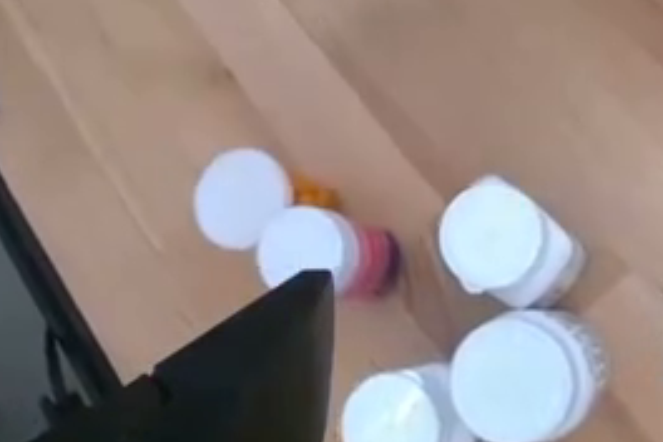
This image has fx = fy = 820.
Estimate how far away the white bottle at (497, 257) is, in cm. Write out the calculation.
Real span ≈ 4.0 cm
Edge pixels: (467, 288), (543, 211)
Span in pixels = √((543 - 467)² + (288 - 211)²) = 108 px
Depth = focal length × real span / span in pixels = 820 × 4.0 / 108 = 30.4 cm
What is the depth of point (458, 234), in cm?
30.8
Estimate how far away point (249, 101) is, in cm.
44.3
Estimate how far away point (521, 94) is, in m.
0.399
